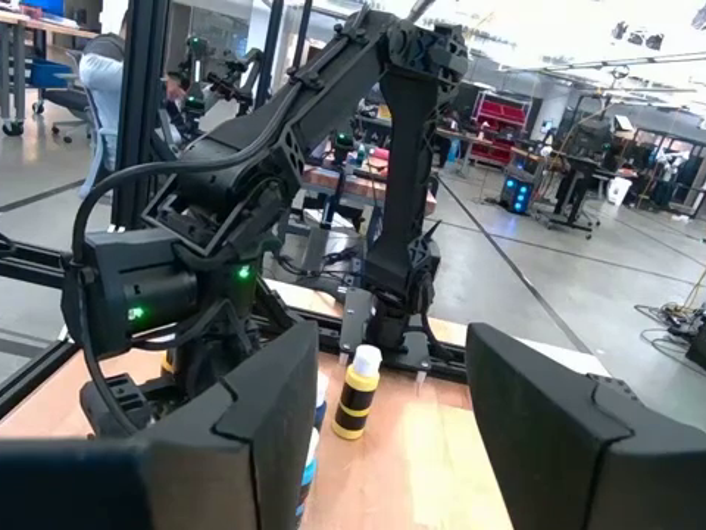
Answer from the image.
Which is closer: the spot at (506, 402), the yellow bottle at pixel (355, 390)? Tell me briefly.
The spot at (506, 402) is in front.
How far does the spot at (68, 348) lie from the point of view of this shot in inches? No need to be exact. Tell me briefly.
About 21 in from the camera.
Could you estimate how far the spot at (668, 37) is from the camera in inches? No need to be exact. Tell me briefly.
Depth: 189 in.
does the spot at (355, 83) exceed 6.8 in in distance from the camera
Yes
